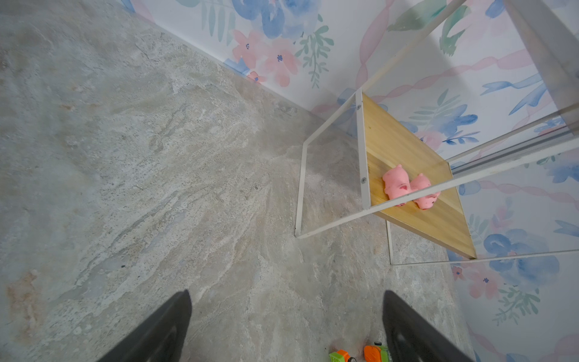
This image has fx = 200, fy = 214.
Query: I want to know how far the spot at pixel [140, 184] is from the camera. A rough figure will do. Answer in a sentence.
Result: The estimated depth of the spot at pixel [140, 184] from the camera is 264 mm.
Query: Is it more than 500 mm from the camera to the spot at pixel [147, 117]?
Result: no
Query: What is the distance between the camera and the spot at pixel [414, 100]? A rough figure will do. Answer in a sentence.
Result: The range from the camera to the spot at pixel [414, 100] is 508 mm.
Query: Estimate depth: the spot at pixel [292, 129]. A rough figure will do. Answer in a sentence.
Result: From where the picture was taken, the spot at pixel [292, 129] is about 457 mm away.
Query: camera to the spot at pixel [51, 229] longer than camera to the spot at pixel [190, 175]?
Result: no
Query: Report the depth value at the spot at pixel [241, 300]. A rough figure will do. Answer in a sentence.
Result: Relative to the camera, the spot at pixel [241, 300] sits at a depth of 283 mm.
Query: How far is the spot at pixel [51, 229] away from the spot at pixel [140, 184]? A rough figure will do. Answer in a sentence.
Result: Measured in 3D, the distance from the spot at pixel [51, 229] to the spot at pixel [140, 184] is 88 mm.
Query: Roughly how far is the spot at pixel [241, 300] from the spot at pixel [292, 129] in the actual scene? A rough figure will do. Answer in a sentence.
Result: Between the spot at pixel [241, 300] and the spot at pixel [292, 129], the distance is 328 mm.
